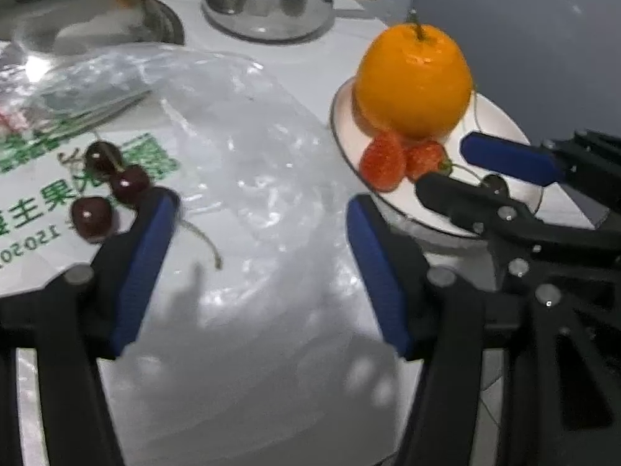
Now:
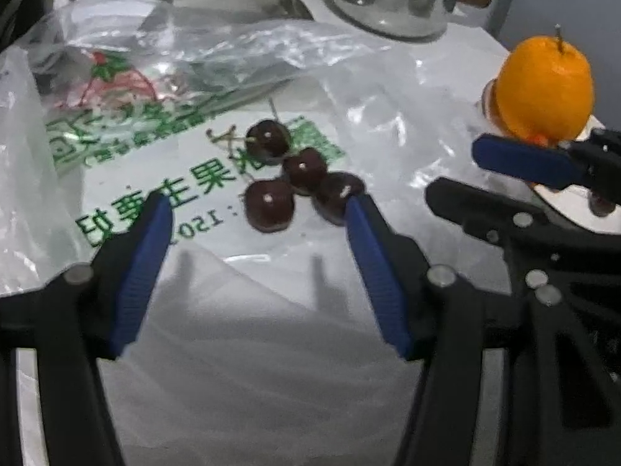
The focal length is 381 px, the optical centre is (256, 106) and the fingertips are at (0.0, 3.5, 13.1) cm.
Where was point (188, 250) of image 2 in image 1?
[31, 260]
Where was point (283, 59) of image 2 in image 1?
[111, 84]
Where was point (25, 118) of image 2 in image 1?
out of view
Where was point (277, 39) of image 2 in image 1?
[102, 67]
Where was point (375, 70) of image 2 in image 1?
[200, 85]
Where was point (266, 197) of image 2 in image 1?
[85, 213]
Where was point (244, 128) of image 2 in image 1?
[83, 150]
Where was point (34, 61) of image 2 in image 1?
out of view
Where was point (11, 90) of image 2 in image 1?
out of view
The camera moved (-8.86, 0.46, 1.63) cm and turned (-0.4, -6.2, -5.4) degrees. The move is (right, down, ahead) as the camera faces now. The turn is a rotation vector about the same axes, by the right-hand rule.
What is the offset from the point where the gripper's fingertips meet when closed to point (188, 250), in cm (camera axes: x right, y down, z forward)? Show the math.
Same point in image 1: (31, 260)
Lens distortion: too large to triangulate
Depth ≈ 18.5 cm
Right of the camera ≈ -3.5 cm
Down from the camera ≈ 7.5 cm
Offset = (right, down, depth) - fingertips = (-3.5, 7.5, 18.5) - (0.0, 3.5, 13.1) = (-3.5, 4.0, 5.4) cm
Would the fingertips close on that exact spot? no
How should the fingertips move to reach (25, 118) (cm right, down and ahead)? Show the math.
Same point in image 1: out of view, so can't triangulate
Depth ≈ 15.3 cm
Right of the camera ≈ -10.8 cm
Down from the camera ≈ 0.5 cm
Offset = (right, down, depth) - fingertips = (-10.8, 0.5, 15.3) - (0.0, 3.5, 13.1) = (-10.8, -3.0, 2.2) cm
Would the fingertips close on that exact spot? no
